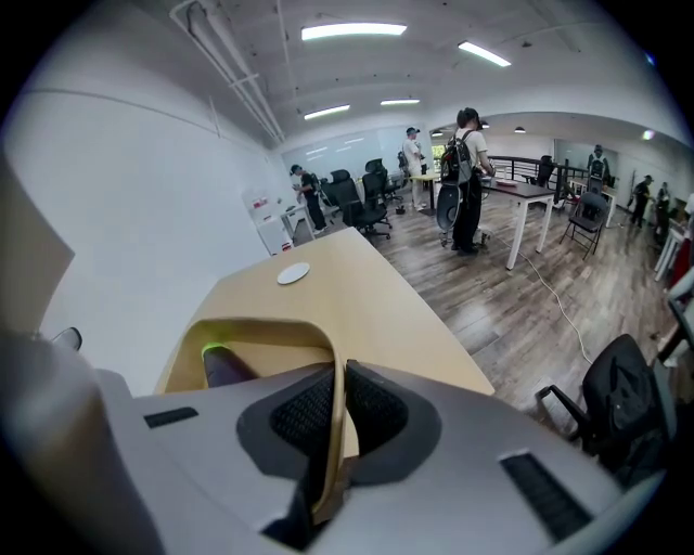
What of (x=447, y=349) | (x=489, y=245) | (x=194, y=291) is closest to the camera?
(x=447, y=349)

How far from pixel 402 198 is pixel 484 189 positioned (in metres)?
3.26

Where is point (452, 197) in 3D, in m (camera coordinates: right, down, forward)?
(1.000, -0.771, 1.292)

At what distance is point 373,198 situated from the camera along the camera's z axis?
229.2 cm

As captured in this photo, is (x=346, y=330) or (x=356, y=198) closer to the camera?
(x=346, y=330)

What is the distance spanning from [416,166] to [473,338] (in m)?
3.23

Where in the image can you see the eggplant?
(222, 366)

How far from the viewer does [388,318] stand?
37.6cm

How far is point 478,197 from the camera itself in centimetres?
118.0

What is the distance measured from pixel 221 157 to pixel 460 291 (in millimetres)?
2729

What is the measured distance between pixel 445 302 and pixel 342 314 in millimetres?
1114

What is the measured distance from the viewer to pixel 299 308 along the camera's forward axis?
1.611ft

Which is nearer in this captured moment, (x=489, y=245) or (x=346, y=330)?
(x=346, y=330)

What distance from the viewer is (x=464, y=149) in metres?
0.99

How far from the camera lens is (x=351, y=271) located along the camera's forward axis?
0.58m

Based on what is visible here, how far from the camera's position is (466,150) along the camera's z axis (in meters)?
0.98

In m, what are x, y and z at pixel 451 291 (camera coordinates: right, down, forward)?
(0.901, 0.101, 1.264)

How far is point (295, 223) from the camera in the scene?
443.1 centimetres
